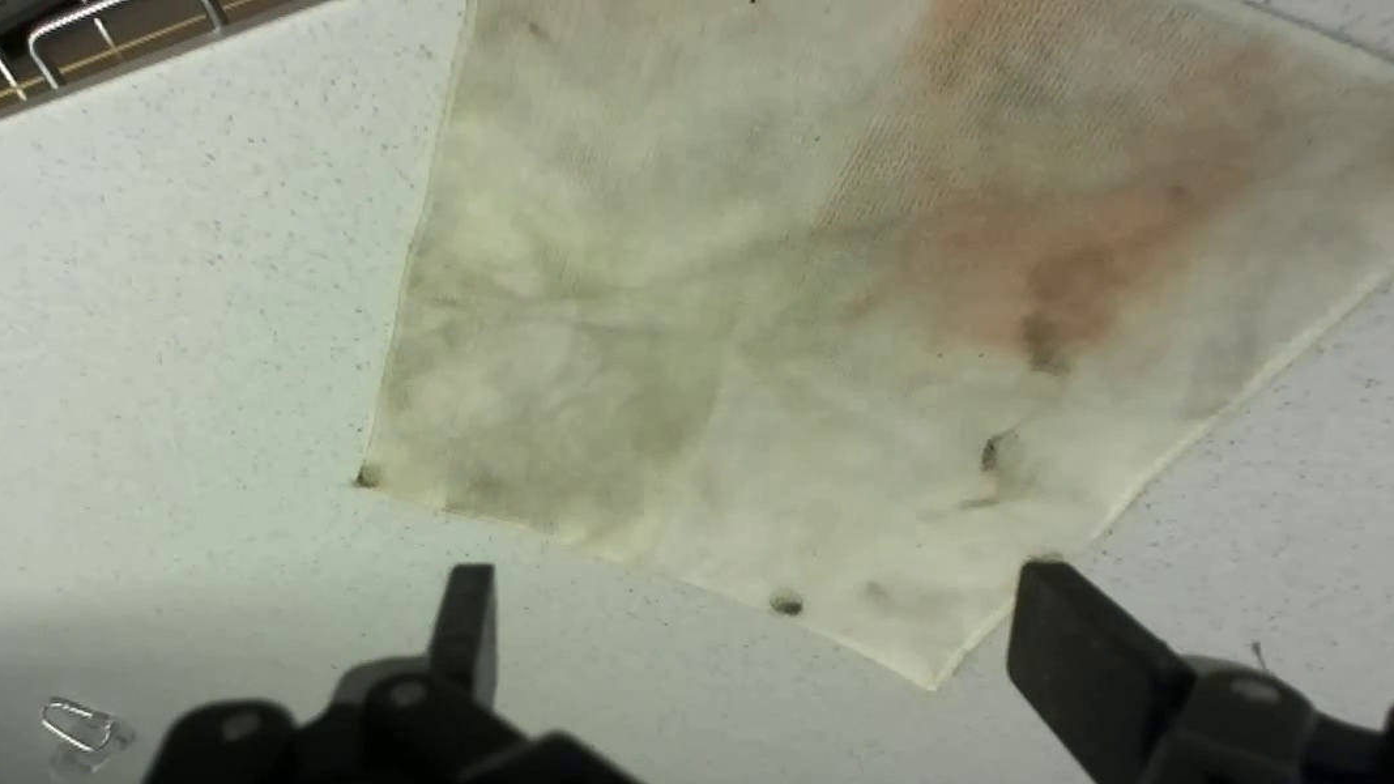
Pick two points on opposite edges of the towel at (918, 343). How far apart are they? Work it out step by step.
Actual size ≈ 32.3 cm
Opposite edges: (389, 343), (1312, 343)
Size in pixels = 1312 − 389 = 923 px
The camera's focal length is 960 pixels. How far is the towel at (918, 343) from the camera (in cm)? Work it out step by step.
Depth = focal length × actual size / size in pixels = 960 × 32.3 / 923 = 33.6 cm
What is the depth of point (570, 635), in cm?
50.0
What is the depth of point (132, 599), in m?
0.56
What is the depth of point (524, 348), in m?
0.38
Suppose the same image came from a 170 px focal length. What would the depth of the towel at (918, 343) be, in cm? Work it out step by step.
Depth = focal length × actual size / size in pixels = 170 × 32.3 / 923 = 5.9 cm
